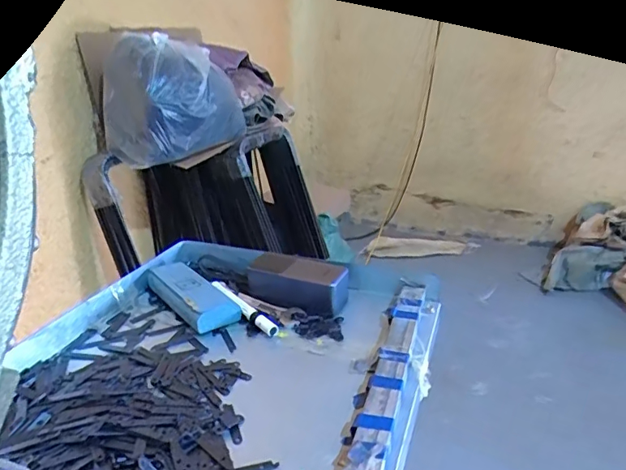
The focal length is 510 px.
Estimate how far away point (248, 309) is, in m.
0.645
